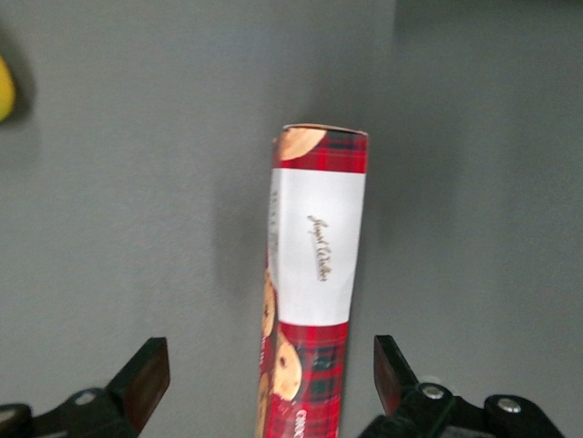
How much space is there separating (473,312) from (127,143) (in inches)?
10.84

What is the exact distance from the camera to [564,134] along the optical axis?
249mm

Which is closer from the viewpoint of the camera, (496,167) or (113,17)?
(113,17)

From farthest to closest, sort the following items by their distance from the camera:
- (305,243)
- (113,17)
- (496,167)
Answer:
1. (496,167)
2. (113,17)
3. (305,243)

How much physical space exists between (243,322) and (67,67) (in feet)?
0.675

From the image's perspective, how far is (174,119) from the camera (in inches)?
9.19

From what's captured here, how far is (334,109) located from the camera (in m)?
0.238

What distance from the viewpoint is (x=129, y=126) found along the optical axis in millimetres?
233

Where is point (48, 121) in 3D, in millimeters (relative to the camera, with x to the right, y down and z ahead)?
(-161, -67, 230)

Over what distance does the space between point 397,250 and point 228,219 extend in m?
0.123

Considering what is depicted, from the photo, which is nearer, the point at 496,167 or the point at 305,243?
the point at 305,243

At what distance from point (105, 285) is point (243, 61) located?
0.594 ft

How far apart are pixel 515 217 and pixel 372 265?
4.33 inches

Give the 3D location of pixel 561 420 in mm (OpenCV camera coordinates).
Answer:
(213, 156, 282)

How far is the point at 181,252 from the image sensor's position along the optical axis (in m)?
0.247

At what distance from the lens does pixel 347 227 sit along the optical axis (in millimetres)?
181

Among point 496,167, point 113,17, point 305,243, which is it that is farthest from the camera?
point 496,167

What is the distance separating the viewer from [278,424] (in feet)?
0.648

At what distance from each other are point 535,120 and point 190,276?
26.6 centimetres

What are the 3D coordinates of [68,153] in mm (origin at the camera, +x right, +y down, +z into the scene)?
(-150, -47, 234)

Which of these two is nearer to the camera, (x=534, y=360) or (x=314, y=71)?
(x=314, y=71)

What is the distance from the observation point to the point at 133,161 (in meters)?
0.236

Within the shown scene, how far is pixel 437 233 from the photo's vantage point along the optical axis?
0.254 meters
